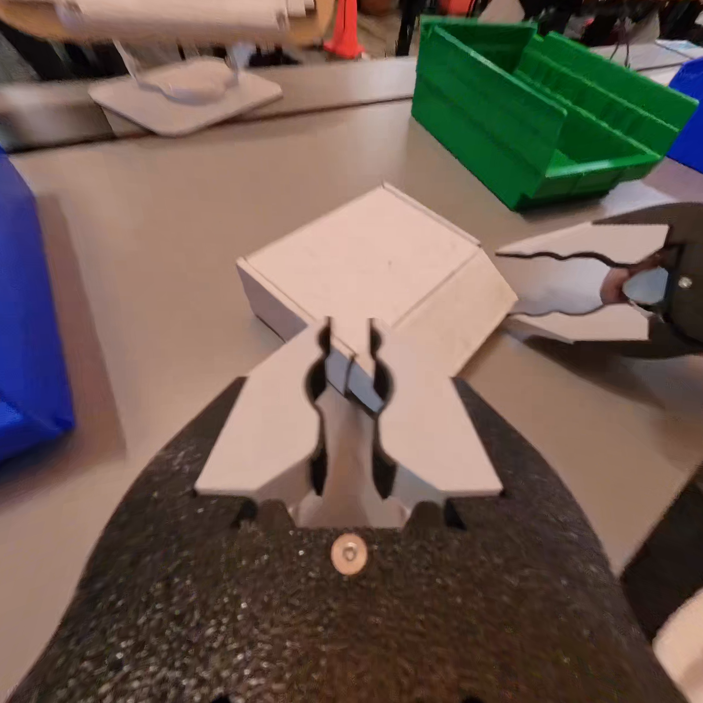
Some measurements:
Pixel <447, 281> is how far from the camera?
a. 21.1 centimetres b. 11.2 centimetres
a.
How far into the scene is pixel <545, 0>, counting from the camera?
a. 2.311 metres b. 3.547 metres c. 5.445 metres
a.
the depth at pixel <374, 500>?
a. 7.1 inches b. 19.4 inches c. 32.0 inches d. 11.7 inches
a.
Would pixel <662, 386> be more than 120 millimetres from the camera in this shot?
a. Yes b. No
a.
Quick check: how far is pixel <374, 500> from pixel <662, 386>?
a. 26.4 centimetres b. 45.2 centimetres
a.
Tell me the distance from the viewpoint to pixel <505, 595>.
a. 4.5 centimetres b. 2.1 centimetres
a.
